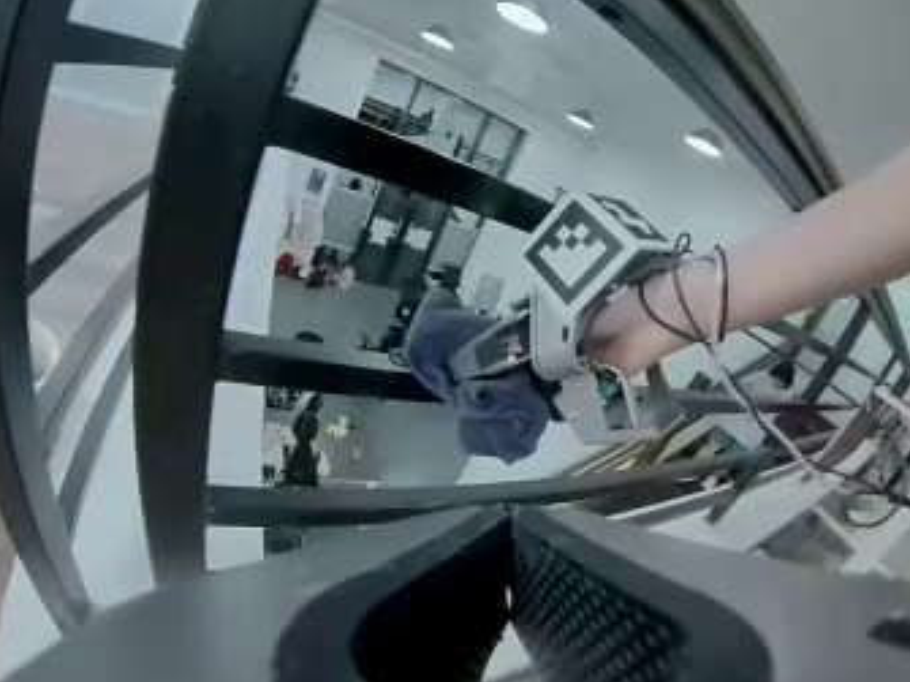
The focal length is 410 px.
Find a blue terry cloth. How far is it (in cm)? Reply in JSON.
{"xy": [501, 411], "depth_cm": 32.5}
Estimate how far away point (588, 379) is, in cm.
27.2
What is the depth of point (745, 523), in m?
1.380
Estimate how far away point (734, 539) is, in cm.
129.2
